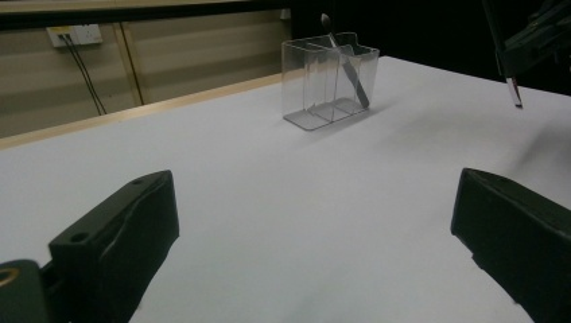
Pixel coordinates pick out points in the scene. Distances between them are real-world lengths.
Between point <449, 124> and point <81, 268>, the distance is 43.4 cm.
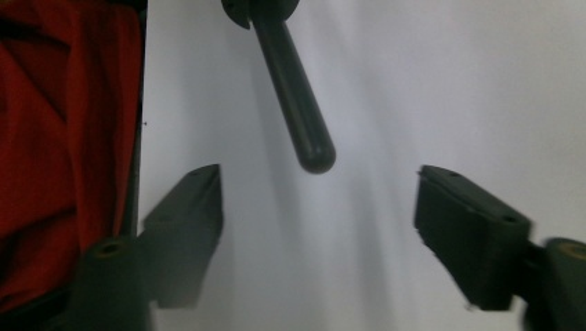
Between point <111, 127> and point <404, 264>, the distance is 22.8 cm.
